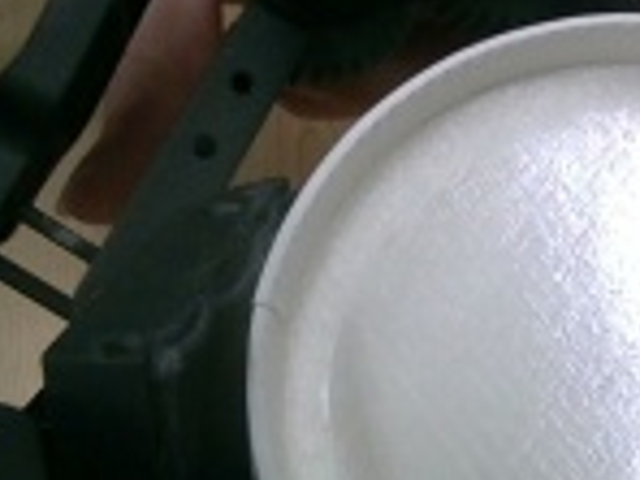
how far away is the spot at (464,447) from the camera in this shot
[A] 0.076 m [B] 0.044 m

A

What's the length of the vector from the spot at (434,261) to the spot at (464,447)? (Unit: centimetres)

1.6 cm

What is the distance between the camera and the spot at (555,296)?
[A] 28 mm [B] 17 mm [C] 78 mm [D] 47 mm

C

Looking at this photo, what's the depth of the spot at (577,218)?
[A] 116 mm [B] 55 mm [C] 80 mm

C

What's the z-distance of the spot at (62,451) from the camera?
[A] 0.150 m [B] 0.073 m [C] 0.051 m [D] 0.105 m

B

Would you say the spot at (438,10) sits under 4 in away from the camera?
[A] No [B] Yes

A

